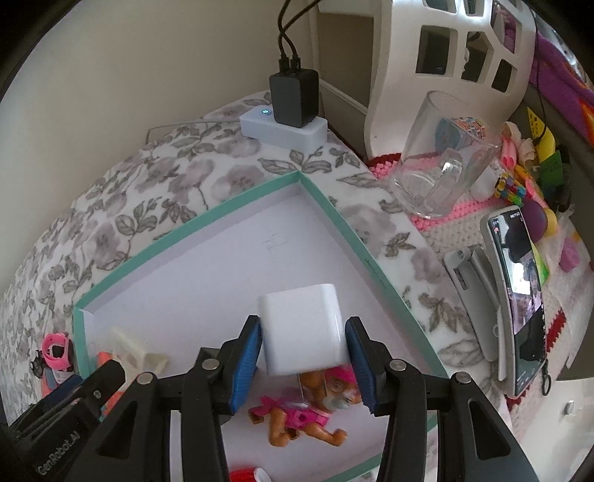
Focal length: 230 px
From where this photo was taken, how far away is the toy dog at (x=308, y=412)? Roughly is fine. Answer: It's 12 cm away.
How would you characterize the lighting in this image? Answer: Soft, somewhat dim indoor lighting.
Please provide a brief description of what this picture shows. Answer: A black gripper with blue pads holds a white object above a green-rimmed white tray containing toys, on a table with a floral cloth and assorted household items.
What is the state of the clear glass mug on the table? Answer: The clear glass mug appears to be empty.
